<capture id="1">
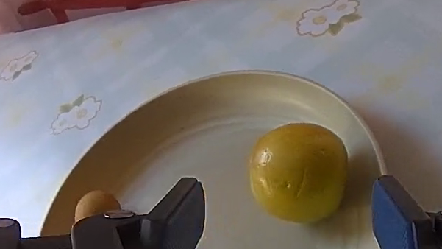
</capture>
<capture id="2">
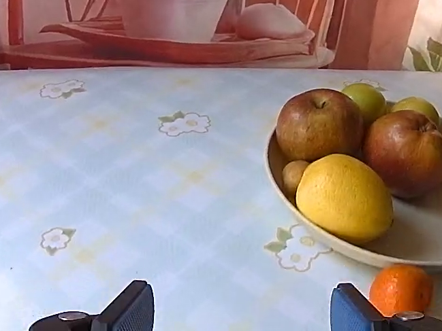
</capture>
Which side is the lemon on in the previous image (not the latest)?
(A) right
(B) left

A

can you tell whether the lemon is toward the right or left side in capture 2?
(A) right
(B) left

A

